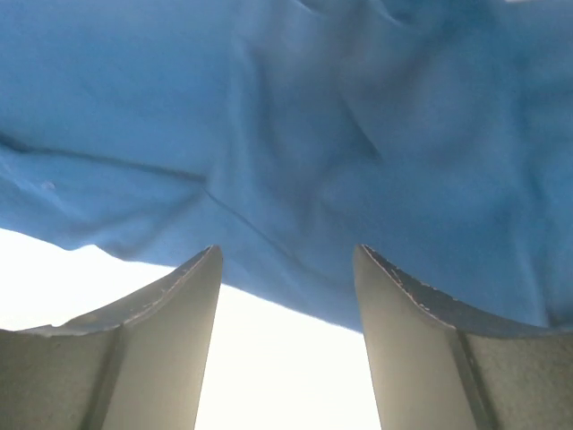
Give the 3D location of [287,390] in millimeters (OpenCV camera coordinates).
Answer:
(-1, 168, 315)

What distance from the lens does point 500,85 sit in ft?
0.623

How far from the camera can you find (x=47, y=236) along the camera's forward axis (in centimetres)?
32.3

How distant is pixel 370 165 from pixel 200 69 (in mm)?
129

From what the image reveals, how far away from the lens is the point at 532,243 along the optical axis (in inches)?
8.17

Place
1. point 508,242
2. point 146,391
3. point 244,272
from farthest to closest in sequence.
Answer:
point 244,272
point 508,242
point 146,391

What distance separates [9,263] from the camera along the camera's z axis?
36.6cm

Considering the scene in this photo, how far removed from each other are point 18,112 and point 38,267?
0.518 ft

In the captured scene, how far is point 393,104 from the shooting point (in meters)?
0.202

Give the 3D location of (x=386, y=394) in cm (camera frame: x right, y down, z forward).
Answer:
(2.9, 5.6, 10.2)

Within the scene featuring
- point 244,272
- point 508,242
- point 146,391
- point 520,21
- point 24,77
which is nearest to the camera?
point 146,391

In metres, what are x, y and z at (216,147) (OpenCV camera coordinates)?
(-0.049, -0.041, 0.236)

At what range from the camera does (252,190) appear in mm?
232

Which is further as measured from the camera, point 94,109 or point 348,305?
point 94,109

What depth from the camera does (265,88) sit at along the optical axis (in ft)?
0.730

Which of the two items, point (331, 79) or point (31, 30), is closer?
point (331, 79)

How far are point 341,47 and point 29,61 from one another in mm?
254

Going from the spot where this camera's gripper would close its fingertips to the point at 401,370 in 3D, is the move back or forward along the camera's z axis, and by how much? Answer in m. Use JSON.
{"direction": "back", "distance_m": 0.061}

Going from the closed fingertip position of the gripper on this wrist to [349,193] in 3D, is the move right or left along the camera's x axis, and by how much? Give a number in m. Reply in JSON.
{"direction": "right", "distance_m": 0.038}

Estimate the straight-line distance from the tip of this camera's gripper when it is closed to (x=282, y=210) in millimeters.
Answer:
81

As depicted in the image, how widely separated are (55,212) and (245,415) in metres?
0.262

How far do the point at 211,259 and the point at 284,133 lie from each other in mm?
114

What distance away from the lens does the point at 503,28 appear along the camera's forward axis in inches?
7.18

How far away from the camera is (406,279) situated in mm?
106

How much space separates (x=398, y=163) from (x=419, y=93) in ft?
0.131

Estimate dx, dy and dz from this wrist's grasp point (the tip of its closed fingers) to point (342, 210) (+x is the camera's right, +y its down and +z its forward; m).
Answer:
(0.035, -0.016, 0.068)

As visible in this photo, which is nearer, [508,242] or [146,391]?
[146,391]
